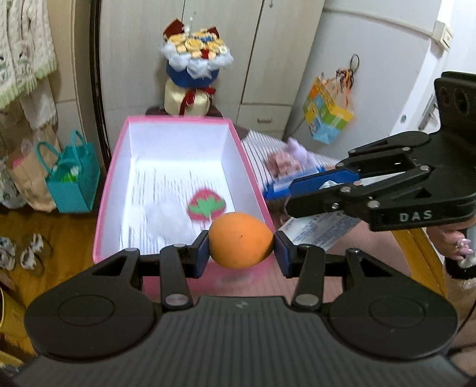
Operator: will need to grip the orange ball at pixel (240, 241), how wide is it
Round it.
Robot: ~4 centimeters
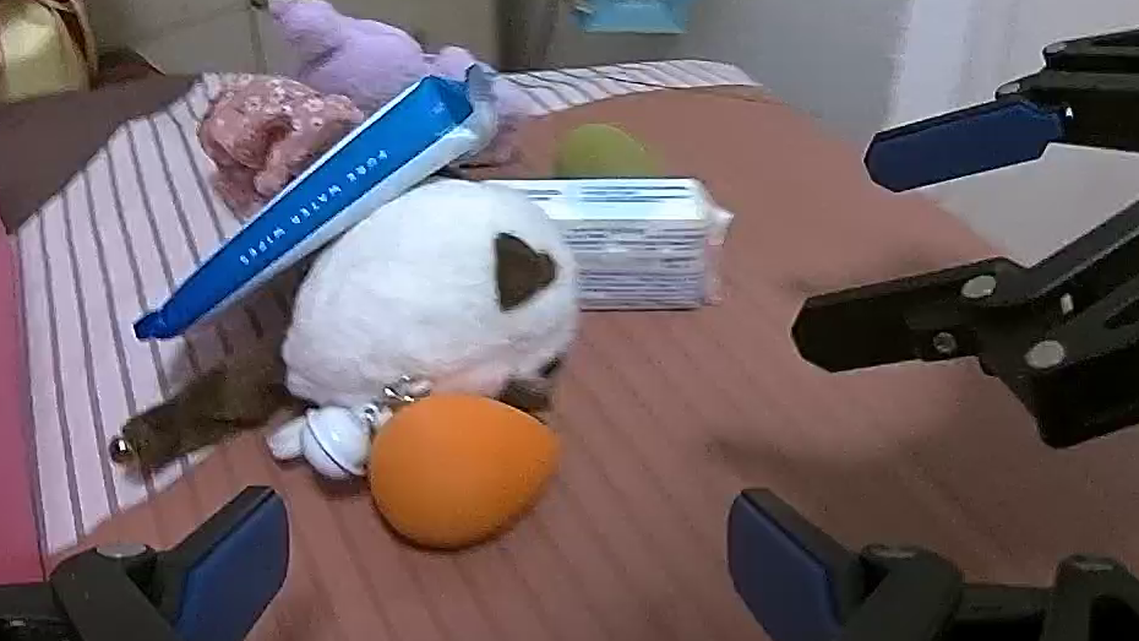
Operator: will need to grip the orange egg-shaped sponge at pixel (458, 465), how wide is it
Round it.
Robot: ~4 centimeters
